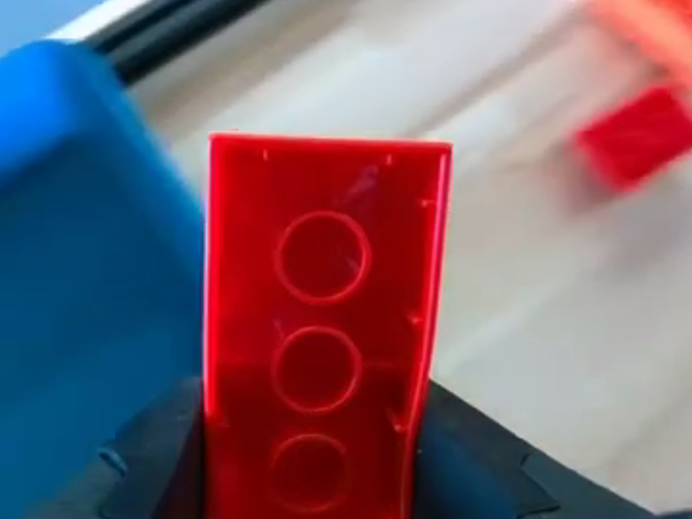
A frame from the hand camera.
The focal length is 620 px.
Let me know the depth of pixel (x=637, y=398). [cm] Number only.
Answer:
26.8
Identify whichever of pixel (x=89, y=216) and pixel (x=644, y=200) lies farther from the camera.
Answer:
pixel (x=644, y=200)
If you stretched a string from pixel (x=123, y=341) straight to pixel (x=89, y=216), how long would it be (cm)? Number only.
Answer:
5.7
How far off is pixel (x=227, y=62) from whoever took this picture (cm)? Number only.
Answer:
28.7
Between pixel (x=510, y=456) and pixel (x=644, y=200), how far is it (cm)? Number only.
Answer:
24.6
What's the camera depth reading for pixel (x=510, y=456) (cm)? Number only.
Answer:
7.8
